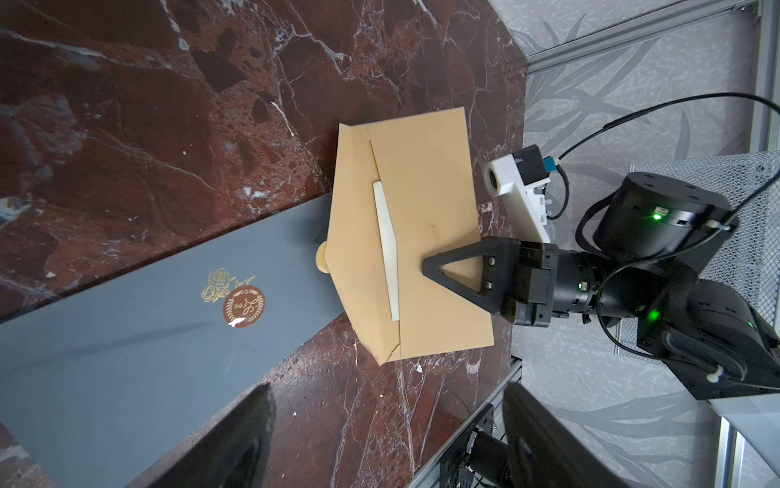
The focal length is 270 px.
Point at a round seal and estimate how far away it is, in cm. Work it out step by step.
Position in the image: (242, 309)
Endpoints: (243, 286), (243, 327)
Size in pixels = 327 - 286 = 41 px
Physical size: about 3.0 cm
Distance = focal length * physical size / size in pixels = 270 * 3.0 / 41 = 19.8 cm
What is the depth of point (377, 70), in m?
0.29
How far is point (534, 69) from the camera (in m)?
0.69
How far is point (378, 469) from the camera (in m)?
0.34
